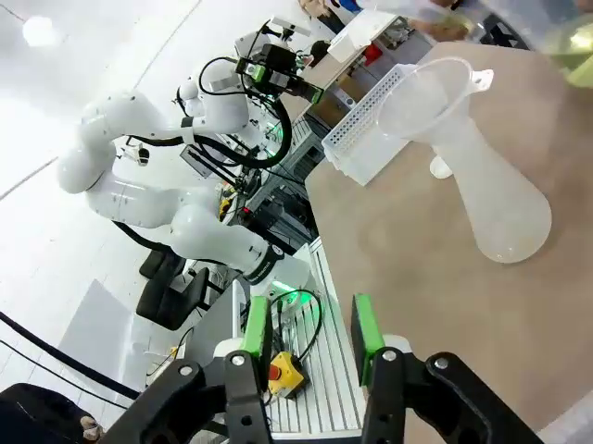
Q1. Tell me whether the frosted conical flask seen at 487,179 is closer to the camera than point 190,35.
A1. yes

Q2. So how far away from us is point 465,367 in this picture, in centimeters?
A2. The estimated depth of point 465,367 from the camera is 9.1 cm.

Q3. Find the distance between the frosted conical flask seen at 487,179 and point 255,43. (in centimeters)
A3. distance from the frosted conical flask seen at 487,179 to point 255,43 is roughly 44.1 cm

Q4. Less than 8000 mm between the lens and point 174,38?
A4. yes

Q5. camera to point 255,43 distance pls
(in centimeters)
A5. Point 255,43 sits 51.9 cm from the camera.

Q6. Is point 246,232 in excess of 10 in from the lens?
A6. yes

